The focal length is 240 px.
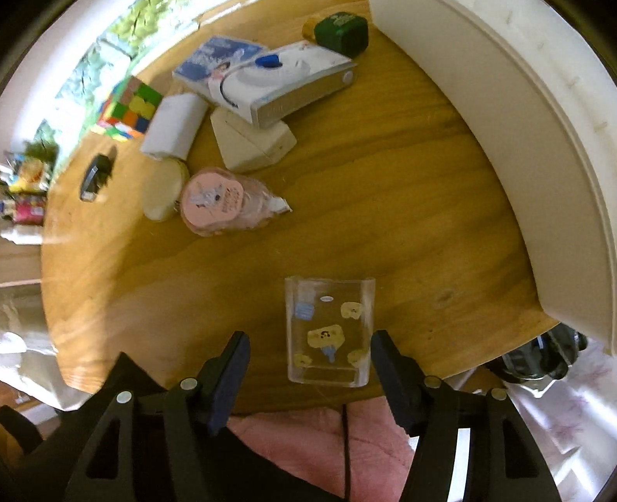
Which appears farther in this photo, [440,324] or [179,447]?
[440,324]

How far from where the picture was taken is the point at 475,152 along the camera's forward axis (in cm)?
12.5

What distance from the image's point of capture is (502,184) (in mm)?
117

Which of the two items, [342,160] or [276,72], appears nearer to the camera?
[276,72]

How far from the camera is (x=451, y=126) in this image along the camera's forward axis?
0.130 m

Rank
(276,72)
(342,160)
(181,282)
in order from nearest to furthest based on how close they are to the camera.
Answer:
(276,72), (342,160), (181,282)

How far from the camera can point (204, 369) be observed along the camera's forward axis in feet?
0.267

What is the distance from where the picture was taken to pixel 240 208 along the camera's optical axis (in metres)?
0.141

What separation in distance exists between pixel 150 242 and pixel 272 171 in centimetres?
12.5

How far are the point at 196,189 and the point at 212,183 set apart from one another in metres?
0.014

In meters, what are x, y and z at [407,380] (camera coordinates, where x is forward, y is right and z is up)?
(0.072, 0.036, -0.046)

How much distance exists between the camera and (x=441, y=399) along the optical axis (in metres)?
0.058

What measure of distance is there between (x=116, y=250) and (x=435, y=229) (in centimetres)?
28.4

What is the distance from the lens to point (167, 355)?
171mm

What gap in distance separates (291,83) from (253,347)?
169 mm

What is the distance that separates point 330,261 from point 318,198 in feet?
0.130

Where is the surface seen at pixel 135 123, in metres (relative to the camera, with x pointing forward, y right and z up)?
(0.173, -0.177, 0.136)

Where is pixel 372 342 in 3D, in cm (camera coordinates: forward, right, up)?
(10.7, 3.1, -4.4)

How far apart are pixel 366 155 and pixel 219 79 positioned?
10.7cm

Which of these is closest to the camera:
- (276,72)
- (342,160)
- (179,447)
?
(179,447)

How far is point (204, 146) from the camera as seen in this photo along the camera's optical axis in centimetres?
17.0

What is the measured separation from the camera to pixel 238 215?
0.464 feet

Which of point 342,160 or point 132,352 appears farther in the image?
point 132,352
